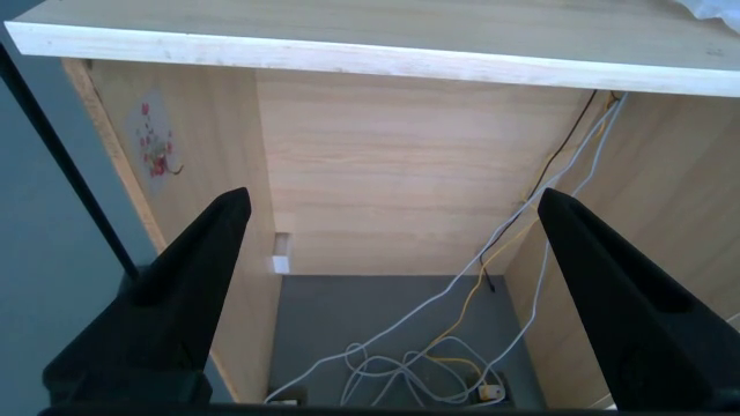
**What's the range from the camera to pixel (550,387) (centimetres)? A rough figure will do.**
104

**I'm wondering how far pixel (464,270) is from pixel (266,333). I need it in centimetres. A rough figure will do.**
65

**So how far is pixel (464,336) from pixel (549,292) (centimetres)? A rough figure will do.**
28

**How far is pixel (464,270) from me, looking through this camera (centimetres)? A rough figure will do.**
125

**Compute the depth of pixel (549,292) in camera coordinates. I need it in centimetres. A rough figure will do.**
104

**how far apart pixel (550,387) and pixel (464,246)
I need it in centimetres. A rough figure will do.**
45

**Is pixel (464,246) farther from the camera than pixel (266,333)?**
Yes

